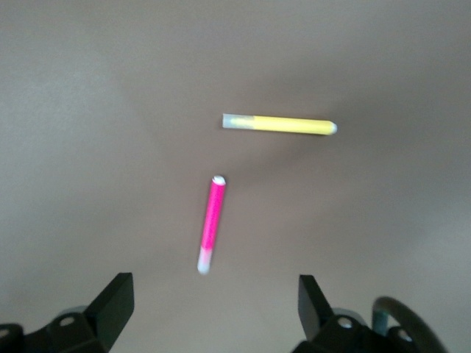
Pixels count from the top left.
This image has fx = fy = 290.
To line the gripper up with the yellow pen at (231, 120), it needs to move 0.6 centimetres right.
To line the gripper up with the pink pen at (218, 184), it needs to move 1.0 centimetres left.
Only counting the approach direction, the pink pen at (218, 184) is forward of the fingertip plane by 18.4 centimetres.
